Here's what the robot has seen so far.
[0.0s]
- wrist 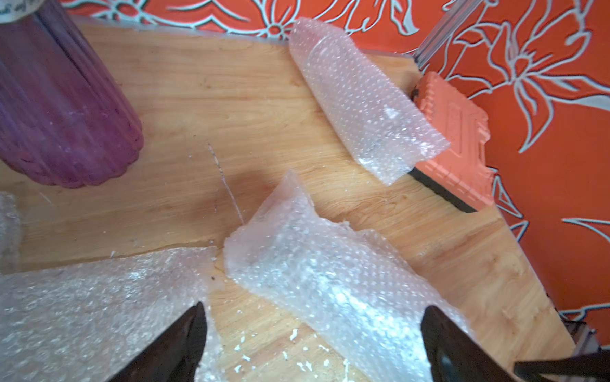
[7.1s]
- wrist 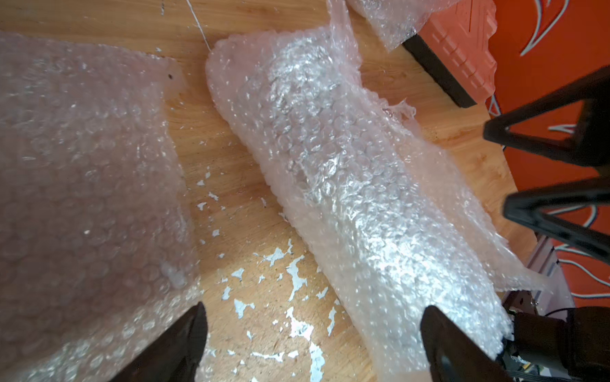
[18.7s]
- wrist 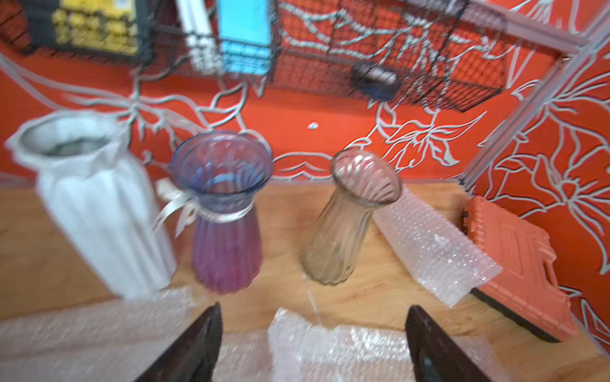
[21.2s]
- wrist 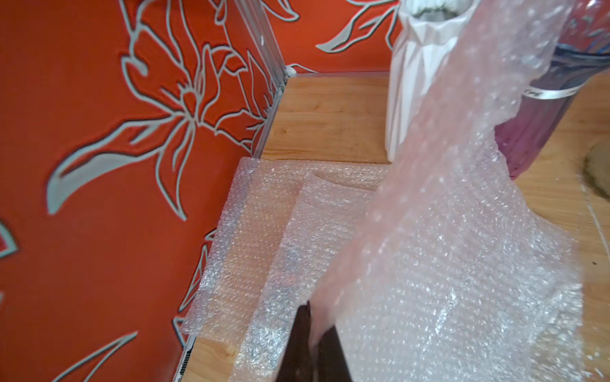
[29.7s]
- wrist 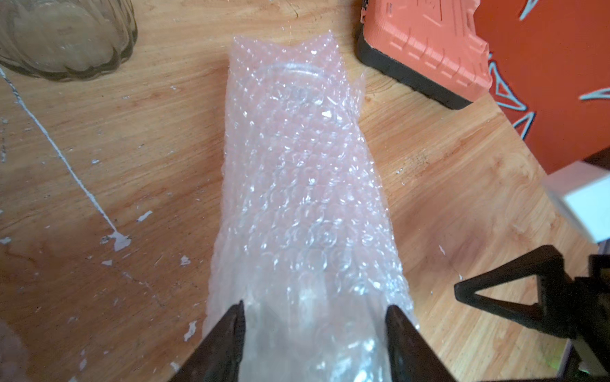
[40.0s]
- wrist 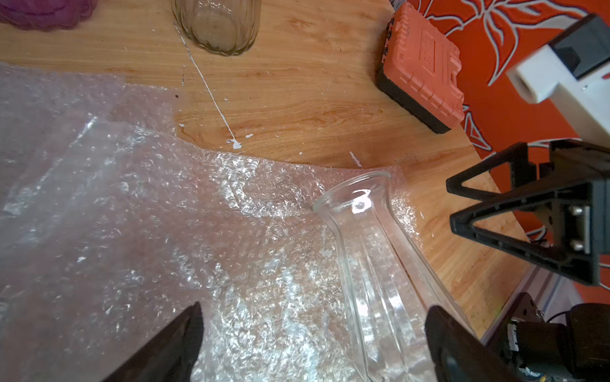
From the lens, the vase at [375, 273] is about 283 mm away.
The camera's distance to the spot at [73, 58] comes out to 229 mm.
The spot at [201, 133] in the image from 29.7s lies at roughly 202 mm from the camera.
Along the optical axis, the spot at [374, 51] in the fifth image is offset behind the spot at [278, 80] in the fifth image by 112 mm.
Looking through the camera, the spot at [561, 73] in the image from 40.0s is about 159 mm away.
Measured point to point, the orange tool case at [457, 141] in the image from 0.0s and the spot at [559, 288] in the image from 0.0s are 416 mm apart.
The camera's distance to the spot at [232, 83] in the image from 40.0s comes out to 297 mm.
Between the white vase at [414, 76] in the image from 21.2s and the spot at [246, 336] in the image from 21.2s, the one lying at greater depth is the spot at [246, 336] in the image from 21.2s.
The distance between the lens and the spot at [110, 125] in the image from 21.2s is 286 mm.
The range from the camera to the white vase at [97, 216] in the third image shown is 224 mm.
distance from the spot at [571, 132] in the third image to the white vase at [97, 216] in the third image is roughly 890 mm
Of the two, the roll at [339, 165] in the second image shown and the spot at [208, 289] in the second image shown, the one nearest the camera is the roll at [339, 165] in the second image shown.
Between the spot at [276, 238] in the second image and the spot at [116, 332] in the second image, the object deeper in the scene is the spot at [276, 238] in the second image.
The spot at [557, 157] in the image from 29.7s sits 414 mm from the camera.
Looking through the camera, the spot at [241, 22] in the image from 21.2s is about 468 mm away.
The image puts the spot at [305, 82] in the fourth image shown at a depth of 549 mm.
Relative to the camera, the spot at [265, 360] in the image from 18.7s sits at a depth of 320 mm.
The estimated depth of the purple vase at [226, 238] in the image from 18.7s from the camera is 282 mm.
